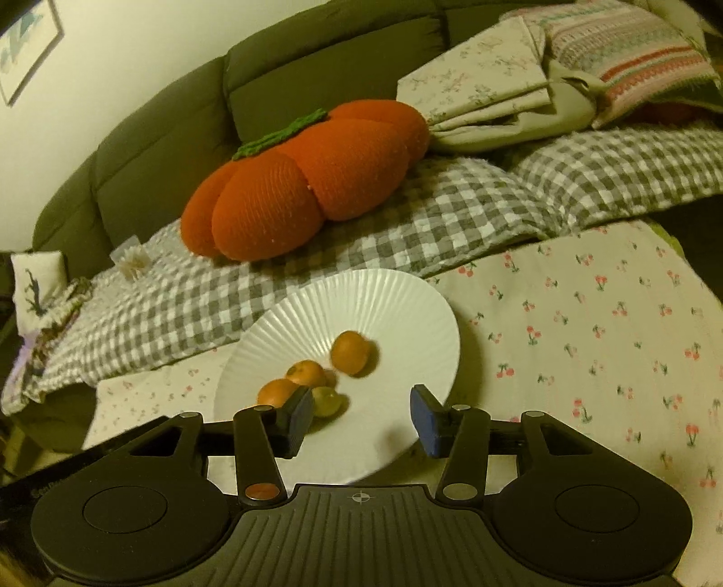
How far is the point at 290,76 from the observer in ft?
2.187

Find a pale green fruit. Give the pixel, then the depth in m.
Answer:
(326, 401), 0.252 m

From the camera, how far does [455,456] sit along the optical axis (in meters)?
0.071

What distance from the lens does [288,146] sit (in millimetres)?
346

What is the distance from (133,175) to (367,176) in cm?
88.6

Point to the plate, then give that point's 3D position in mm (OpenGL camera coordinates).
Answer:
[407,297], at (38, 12, -284)

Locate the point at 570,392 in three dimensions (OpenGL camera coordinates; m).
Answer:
(0.145, -0.056, -0.198)

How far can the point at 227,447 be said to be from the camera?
0.278ft

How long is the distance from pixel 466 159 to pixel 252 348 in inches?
15.33

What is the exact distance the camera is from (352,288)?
1.054 ft

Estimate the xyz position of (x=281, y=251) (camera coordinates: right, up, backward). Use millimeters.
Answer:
(-87, 66, -353)

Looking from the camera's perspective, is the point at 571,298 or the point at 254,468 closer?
the point at 254,468

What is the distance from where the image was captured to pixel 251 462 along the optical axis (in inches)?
2.67

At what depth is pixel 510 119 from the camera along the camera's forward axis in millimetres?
393

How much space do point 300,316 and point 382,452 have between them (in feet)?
0.577

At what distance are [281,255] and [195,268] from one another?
152mm

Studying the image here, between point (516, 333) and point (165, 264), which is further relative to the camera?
point (165, 264)

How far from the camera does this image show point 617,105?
1.001 ft

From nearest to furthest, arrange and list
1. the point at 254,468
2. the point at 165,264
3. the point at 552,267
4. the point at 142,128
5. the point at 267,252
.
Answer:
1. the point at 254,468
2. the point at 552,267
3. the point at 267,252
4. the point at 165,264
5. the point at 142,128
